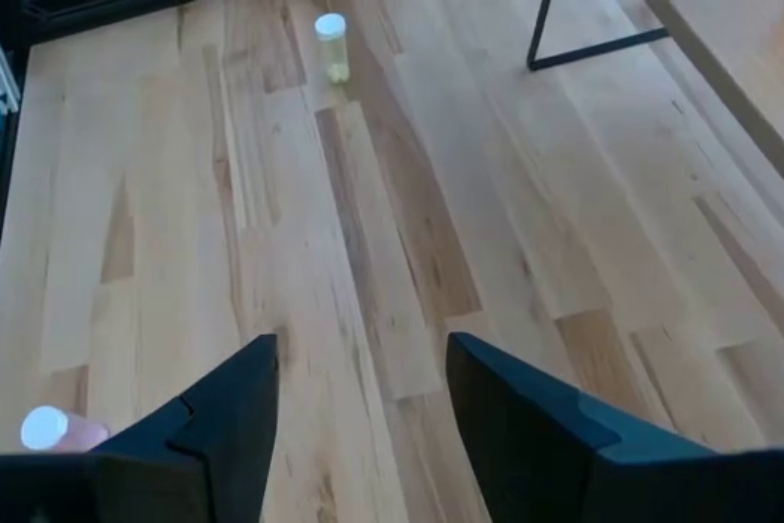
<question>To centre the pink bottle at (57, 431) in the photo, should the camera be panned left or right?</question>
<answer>Left</answer>
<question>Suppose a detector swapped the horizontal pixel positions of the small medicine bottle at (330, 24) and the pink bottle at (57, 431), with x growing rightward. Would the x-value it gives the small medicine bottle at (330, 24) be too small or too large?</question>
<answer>Too small</answer>
